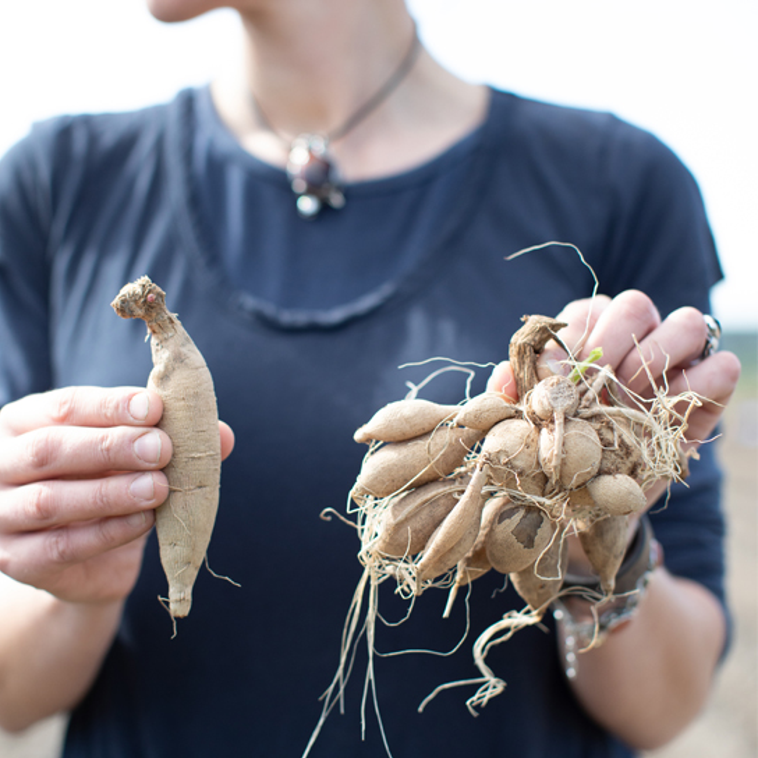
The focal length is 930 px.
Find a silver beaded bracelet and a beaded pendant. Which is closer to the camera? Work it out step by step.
Silver beaded bracelet: pixel (609, 606), depth ≈ 46.2 cm
Beaded pendant: pixel (314, 176), depth ≈ 52.3 cm
Compare the depths: 46.2 < 52.3
Closer to the camera: silver beaded bracelet
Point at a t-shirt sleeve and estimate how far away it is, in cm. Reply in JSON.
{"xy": [673, 283], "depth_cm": 49.4}
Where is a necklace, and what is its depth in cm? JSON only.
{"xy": [316, 147], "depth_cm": 53.6}
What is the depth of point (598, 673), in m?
0.497
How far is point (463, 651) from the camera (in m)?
0.486
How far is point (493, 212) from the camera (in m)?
0.515
